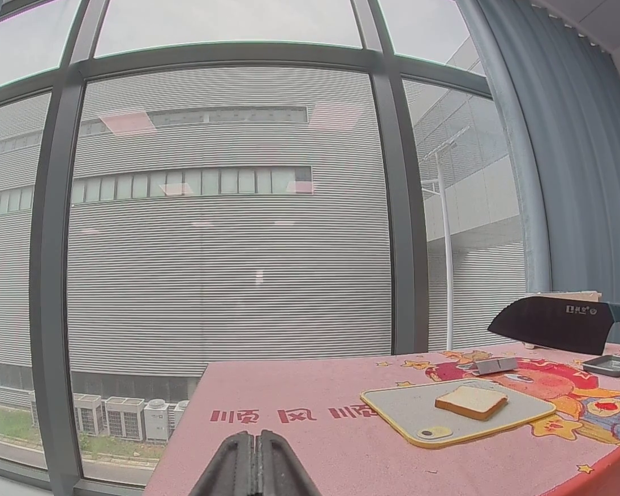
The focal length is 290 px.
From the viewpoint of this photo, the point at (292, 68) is 1312mm away.
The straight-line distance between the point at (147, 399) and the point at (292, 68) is 1615mm.
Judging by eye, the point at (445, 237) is 1318mm from the camera.
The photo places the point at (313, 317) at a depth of 1167mm.
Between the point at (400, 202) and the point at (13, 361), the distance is 1826mm.
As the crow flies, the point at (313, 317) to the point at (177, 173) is 811mm.
